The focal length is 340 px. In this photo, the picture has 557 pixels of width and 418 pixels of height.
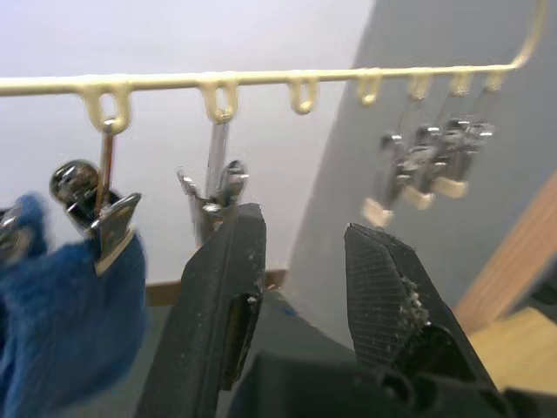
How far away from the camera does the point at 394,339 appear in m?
0.068

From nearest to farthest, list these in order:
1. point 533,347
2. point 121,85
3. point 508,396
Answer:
point 508,396, point 121,85, point 533,347

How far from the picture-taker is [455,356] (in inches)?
2.45

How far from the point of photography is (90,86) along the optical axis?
4.75 inches

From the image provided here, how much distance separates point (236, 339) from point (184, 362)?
0.049 feet

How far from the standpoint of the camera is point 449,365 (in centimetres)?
6.3

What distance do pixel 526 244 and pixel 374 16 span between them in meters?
0.626

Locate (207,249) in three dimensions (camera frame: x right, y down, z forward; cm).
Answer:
(-1.6, 0.9, 7.7)

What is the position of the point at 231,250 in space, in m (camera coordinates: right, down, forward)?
(-0.010, 0.009, 0.075)

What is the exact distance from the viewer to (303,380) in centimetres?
4.6

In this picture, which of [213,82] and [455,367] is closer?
[455,367]

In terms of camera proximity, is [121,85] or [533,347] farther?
[533,347]

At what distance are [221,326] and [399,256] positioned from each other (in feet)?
0.142

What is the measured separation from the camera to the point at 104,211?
0.467 ft

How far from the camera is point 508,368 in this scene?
0.341 meters

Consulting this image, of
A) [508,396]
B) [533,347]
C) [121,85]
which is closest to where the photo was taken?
[508,396]

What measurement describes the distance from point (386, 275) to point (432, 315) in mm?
13

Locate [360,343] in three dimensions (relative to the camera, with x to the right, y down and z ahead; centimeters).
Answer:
(1.9, 3.1, 7.8)

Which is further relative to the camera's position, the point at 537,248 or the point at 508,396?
the point at 537,248

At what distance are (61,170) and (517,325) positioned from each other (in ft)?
1.523

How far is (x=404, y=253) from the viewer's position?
8.0cm

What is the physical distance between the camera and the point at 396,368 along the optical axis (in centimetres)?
6.6
